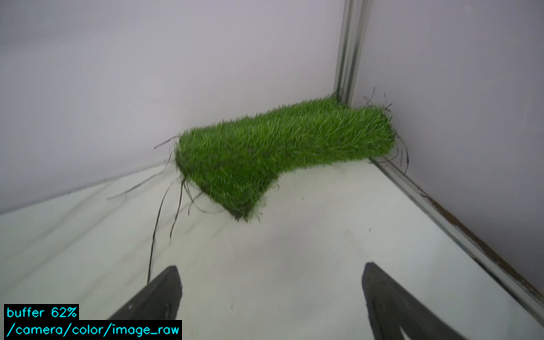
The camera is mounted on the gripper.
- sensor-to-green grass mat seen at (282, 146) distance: 0.269 meters
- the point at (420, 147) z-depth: 0.294 meters
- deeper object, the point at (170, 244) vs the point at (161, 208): The point at (161, 208)
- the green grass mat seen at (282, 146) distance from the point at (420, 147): 0.218 meters
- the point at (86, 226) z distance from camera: 0.281 meters
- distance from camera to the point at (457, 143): 0.248 meters
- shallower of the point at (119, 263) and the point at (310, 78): The point at (119, 263)
